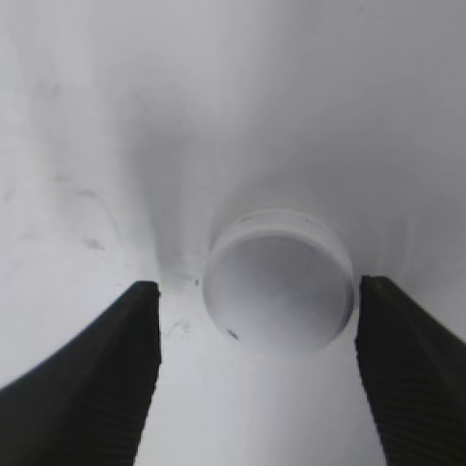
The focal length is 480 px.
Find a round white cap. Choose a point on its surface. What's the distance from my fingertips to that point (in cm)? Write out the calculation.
Where the fingertips would meet: at (259, 315), depth ≈ 12.1 cm
Round white cap: at (280, 281), depth ≈ 10.7 cm
Forward = object depth - fingertip depth = 10.7 - 12.1 = -1.4 cm
Right of the fingertips ≈ 0.5 cm
Down from the fingertips ≈ -1.1 cm
Straight-line distance = √(forward² + right² + down²) = √((-1.4)² + 0.5² + (-1.1)²) = 1.8 cm
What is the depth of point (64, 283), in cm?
12.6
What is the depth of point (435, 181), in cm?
10.5
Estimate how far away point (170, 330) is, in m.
0.13
